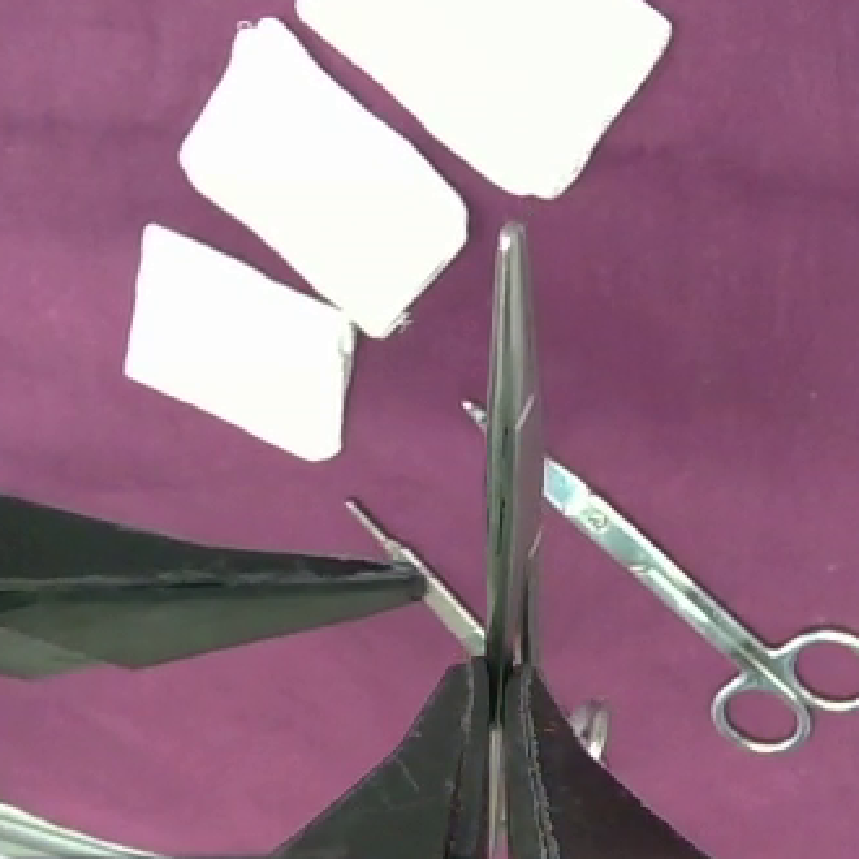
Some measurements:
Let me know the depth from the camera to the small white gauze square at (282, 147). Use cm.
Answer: 24.6 cm
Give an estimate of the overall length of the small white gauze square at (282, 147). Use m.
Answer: 0.068 m
